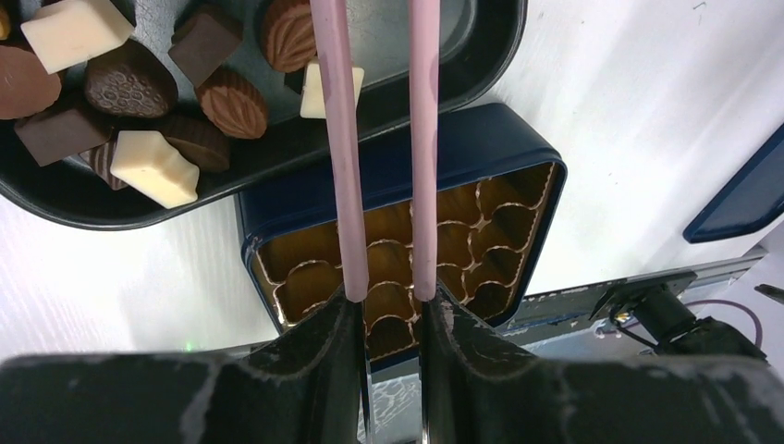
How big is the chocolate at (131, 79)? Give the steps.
True size: about 2.9 cm
Edges: (129, 115), (134, 41)
Size in pixels = sqrt((134 - 129)^2 + (115 - 41)^2) = 74 px
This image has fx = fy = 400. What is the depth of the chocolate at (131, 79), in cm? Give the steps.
Distance from the camera = focal length * true size / size in pixels = 400 * 2.9 / 74 = 15.7 cm
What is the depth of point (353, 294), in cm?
10.9
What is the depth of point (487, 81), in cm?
20.9
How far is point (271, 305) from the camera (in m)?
0.223
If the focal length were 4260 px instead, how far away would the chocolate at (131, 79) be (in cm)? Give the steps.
Distance from the camera = focal length * true size / size in pixels = 4260 * 2.9 / 74 = 166.9 cm
